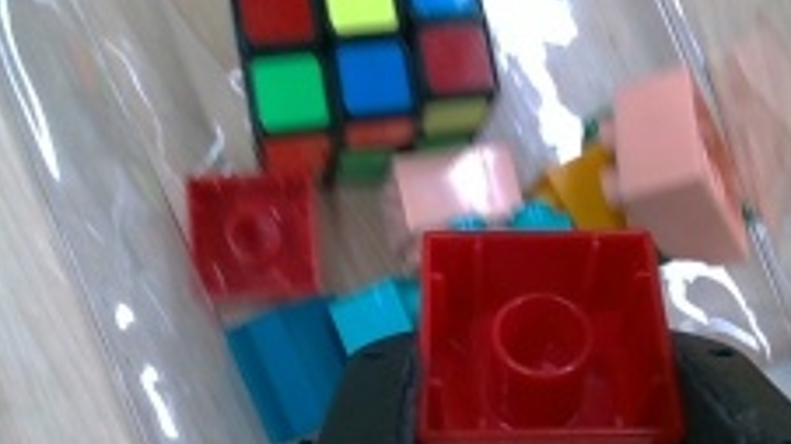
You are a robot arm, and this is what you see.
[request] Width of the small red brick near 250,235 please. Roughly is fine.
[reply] The small red brick near 250,235: about 3 centimetres.
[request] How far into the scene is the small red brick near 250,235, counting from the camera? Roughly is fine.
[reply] I'd estimate 20 centimetres.
